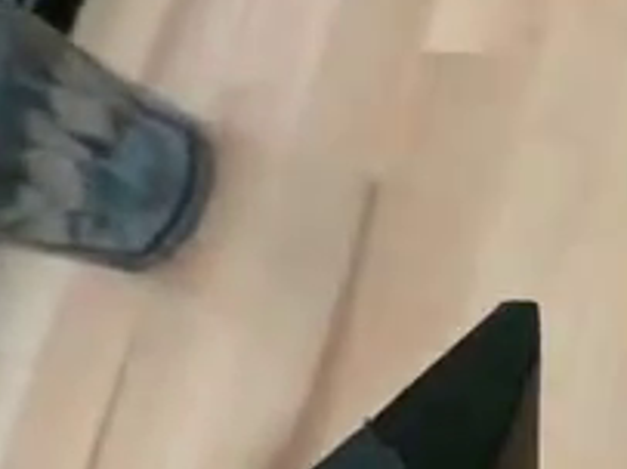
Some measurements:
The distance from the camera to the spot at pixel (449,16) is thirty-three centimetres.
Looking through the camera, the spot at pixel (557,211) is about twenty-nine centimetres away.
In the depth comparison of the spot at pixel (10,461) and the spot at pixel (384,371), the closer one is the spot at pixel (384,371).
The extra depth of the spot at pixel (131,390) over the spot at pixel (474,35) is five centimetres.
